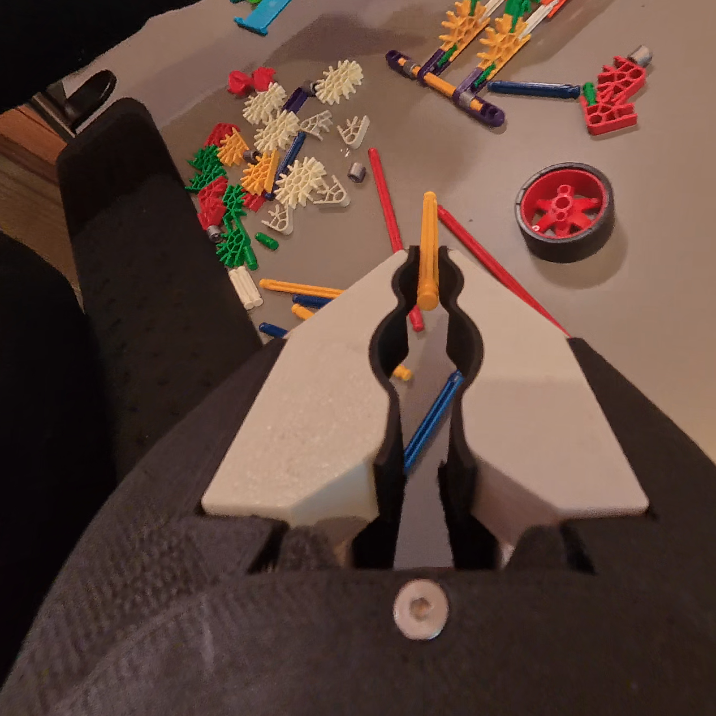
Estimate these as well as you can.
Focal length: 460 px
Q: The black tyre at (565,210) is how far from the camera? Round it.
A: approximately 18 centimeters
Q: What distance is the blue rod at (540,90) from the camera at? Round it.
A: approximately 22 centimeters
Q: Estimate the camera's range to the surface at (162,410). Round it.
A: approximately 27 centimeters
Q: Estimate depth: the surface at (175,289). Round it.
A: approximately 30 centimeters
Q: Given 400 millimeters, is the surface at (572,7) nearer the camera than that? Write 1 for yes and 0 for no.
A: 1
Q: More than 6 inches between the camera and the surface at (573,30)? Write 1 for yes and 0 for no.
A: 1
